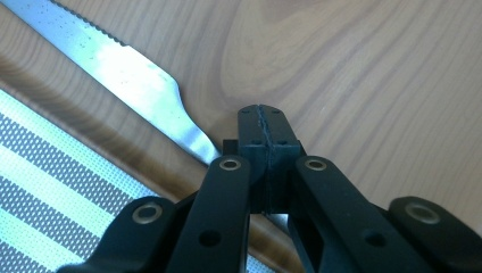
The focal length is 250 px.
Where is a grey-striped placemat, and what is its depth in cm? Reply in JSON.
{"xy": [46, 188], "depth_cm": 10.9}
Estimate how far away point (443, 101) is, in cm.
11.9
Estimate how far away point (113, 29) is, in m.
0.109
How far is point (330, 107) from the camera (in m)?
0.115
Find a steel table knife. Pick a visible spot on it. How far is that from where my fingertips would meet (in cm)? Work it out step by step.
Where the fingertips would meet: at (263, 141), depth ≈ 11.2 cm
Steel table knife: at (131, 73), depth ≈ 10.9 cm
Ahead = object depth - fingertip depth = 10.9 - 11.2 = -0.3 cm
Right of the fingertips ≈ -5.9 cm
Down from the fingertips ≈ -3.0 cm
Total distance = √(ahead² + right² + down²) = √((-0.3)² + (-5.9)² + (-3.0)²) = 6.6 cm
